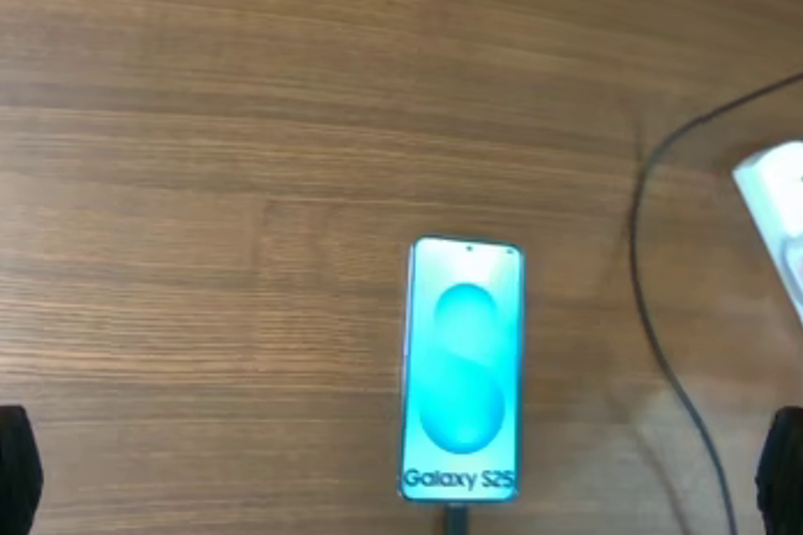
Centering the tool tip on the phone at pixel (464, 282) calls for a sideways translation of 3.3 centimeters right.
Judging by eye, the phone is 43.9 centimeters from the camera.
